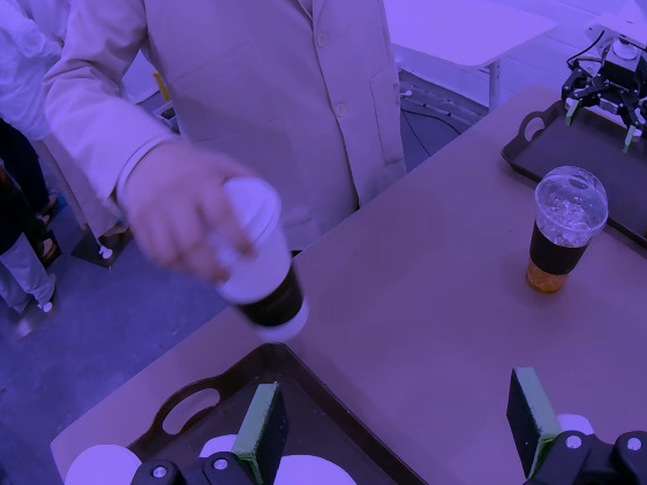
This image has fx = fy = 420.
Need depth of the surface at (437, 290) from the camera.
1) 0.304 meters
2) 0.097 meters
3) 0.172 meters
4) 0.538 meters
4
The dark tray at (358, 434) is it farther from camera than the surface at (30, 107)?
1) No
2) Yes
1
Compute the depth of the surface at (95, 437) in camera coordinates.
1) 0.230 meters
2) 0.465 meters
2
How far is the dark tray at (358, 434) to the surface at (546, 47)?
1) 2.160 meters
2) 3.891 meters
1
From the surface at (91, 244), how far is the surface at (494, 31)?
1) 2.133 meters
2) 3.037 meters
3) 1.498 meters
1
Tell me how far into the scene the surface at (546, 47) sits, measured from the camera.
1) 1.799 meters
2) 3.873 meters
1
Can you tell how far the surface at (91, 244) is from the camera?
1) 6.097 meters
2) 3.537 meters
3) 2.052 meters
3
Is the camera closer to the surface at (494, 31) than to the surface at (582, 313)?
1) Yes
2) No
2
